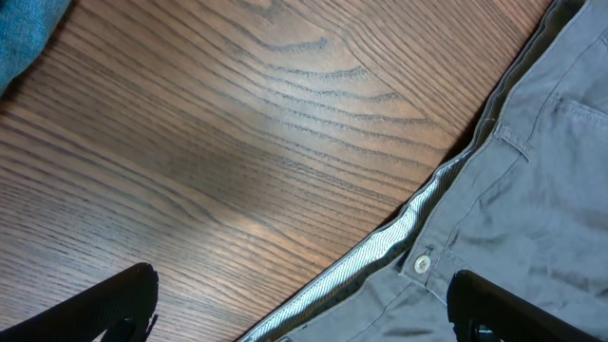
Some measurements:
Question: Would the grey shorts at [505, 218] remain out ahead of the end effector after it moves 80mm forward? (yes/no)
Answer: Yes.

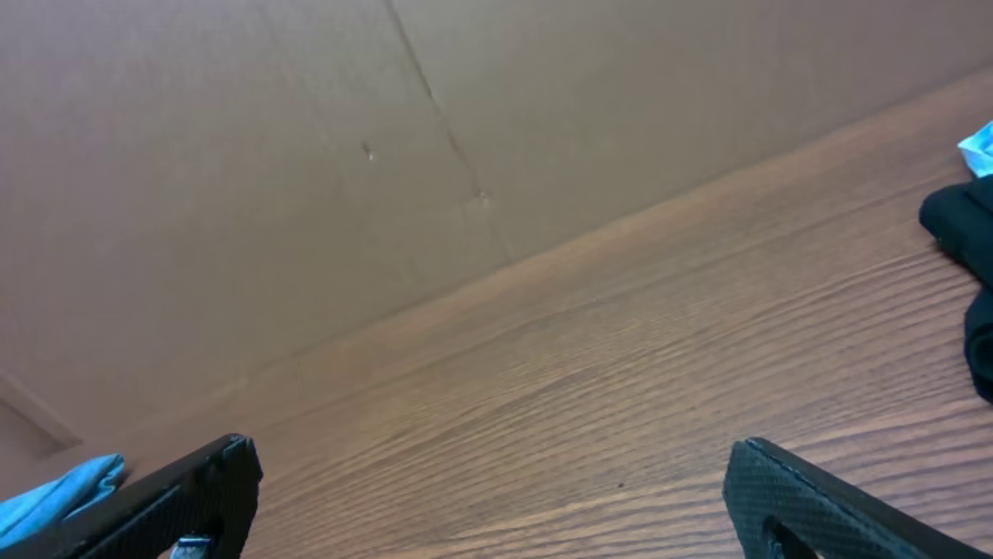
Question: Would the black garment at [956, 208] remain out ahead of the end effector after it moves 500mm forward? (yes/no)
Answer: No.

